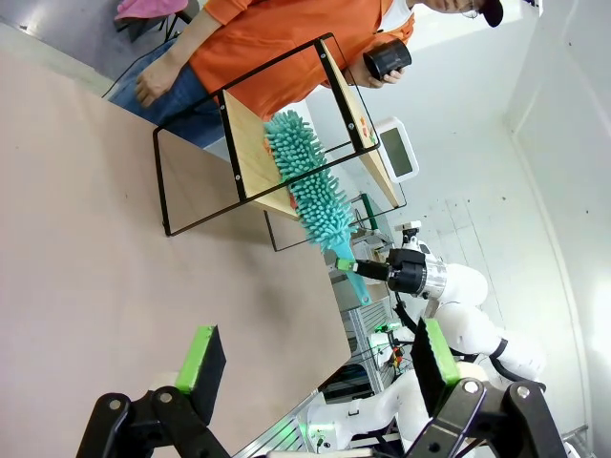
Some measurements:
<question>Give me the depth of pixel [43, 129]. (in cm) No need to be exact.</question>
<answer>34 centimeters</answer>
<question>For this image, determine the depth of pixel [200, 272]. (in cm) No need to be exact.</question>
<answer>58 centimeters</answer>
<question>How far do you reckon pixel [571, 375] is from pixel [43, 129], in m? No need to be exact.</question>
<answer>4.89 meters</answer>
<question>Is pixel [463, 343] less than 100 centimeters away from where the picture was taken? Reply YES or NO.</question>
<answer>YES</answer>
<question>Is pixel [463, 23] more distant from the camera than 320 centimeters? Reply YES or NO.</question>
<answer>NO</answer>
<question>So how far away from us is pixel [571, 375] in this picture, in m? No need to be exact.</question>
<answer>3.19 meters</answer>
